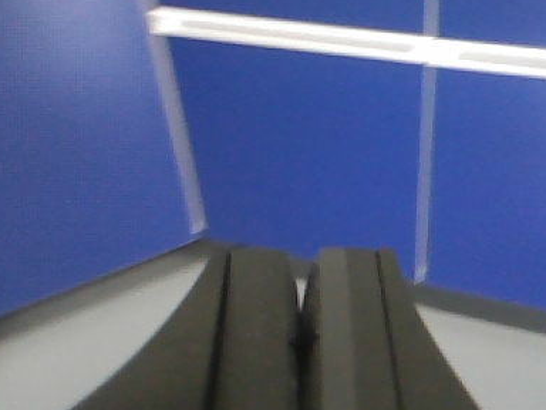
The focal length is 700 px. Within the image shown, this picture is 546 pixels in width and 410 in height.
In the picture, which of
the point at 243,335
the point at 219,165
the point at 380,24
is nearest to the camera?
the point at 243,335

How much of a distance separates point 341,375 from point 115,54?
3.066 ft

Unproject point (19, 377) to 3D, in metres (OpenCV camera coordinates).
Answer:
(-0.408, 0.275, 1.208)

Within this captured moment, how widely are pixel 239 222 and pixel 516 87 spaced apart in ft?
1.589

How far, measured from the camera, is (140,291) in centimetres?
135.4

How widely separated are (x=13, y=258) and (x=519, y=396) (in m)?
0.818

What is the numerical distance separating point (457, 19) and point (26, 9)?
543mm

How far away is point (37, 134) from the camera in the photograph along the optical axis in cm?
98.5

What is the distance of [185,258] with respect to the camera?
1393 millimetres

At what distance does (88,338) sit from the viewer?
1250mm

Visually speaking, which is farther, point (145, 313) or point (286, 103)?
point (145, 313)

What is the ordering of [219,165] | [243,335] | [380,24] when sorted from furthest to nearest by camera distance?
[219,165], [380,24], [243,335]

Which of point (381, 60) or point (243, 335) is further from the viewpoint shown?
point (381, 60)

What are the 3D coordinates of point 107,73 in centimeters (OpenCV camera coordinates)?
(-22.9, -18.2, 97.1)

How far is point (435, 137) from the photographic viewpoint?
88.2 cm

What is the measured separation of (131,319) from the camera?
1258 mm

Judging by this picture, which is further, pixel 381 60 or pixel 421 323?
pixel 381 60

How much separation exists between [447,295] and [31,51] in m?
0.794

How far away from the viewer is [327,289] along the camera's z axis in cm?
10.3

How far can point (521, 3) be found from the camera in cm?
73.2

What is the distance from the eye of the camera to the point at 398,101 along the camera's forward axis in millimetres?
865

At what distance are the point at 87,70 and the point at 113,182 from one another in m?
0.184

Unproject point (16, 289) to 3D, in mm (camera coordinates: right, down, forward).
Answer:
(-366, 118, 1054)
